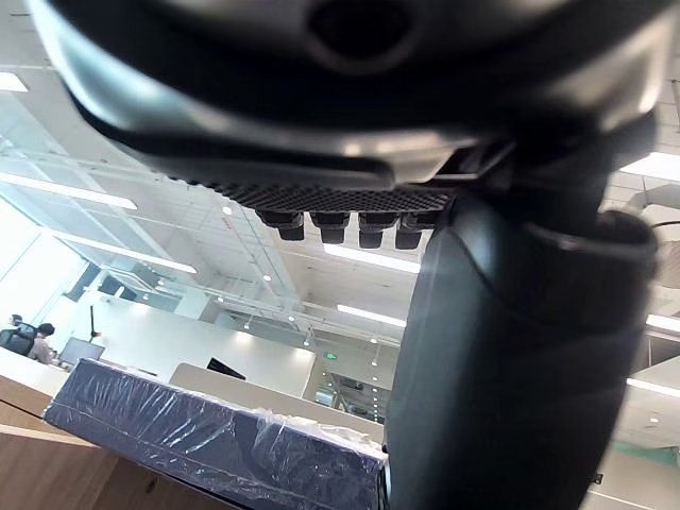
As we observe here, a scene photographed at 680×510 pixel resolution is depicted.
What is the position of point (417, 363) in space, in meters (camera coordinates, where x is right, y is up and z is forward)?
(0.012, -0.017, 0.060)

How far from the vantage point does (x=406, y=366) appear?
6.5cm

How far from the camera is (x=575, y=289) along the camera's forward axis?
0.04 m

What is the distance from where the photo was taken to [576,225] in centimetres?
4.5

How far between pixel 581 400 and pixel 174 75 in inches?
2.81

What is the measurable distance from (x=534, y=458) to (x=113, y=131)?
0.08m

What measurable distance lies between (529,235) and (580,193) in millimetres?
12

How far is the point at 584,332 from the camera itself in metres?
0.04

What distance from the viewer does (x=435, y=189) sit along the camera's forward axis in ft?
0.20

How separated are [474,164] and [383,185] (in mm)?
17

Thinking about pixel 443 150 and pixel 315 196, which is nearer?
pixel 443 150

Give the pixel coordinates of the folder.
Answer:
(201, 446)

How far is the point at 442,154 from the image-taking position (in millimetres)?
50

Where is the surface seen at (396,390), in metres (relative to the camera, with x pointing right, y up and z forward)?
(0.010, -0.026, 0.070)

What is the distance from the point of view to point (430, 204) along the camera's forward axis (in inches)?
2.78

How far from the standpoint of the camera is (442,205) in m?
0.07

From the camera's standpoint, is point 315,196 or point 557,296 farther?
point 315,196

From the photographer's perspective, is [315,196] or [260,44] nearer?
[260,44]
